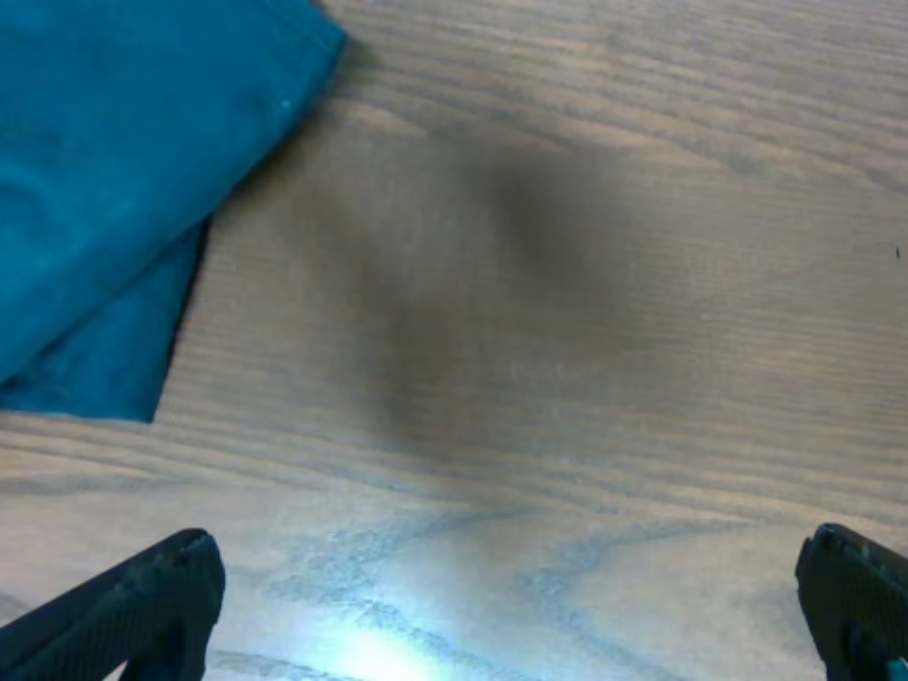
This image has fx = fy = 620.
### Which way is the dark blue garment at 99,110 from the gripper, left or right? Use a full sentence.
Relative to the end effector, the dark blue garment at 99,110 falls on the left.

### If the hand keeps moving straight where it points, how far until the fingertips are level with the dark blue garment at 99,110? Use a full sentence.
Counting only the direction the gripper points, the dark blue garment at 99,110 is ahead of the jaw tips by 173 millimetres.

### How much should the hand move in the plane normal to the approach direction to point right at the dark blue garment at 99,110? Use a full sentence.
The in-plane displacement from the gripper axis to the dark blue garment at 99,110 amounts to 155 millimetres to the left and 50 millimetres up.

